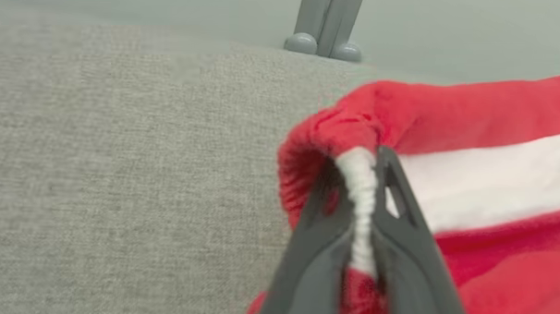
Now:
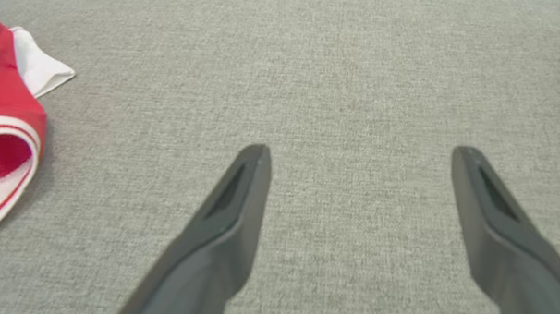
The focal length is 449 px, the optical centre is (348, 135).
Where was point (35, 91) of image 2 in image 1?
out of view
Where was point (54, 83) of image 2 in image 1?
out of view
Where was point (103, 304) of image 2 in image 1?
out of view
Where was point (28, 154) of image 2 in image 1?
out of view
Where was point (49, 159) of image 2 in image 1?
out of view
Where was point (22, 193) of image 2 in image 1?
out of view
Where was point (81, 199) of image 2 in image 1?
out of view
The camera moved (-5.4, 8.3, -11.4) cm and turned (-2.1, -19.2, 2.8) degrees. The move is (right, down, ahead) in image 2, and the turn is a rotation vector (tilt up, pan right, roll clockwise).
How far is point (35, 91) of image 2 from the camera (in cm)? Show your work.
Same point in image 1: out of view, so can't triangulate
Depth by eye ≈ 22.2 cm
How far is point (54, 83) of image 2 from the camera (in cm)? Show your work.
Same point in image 1: out of view, so can't triangulate
Depth by eye ≈ 22.8 cm
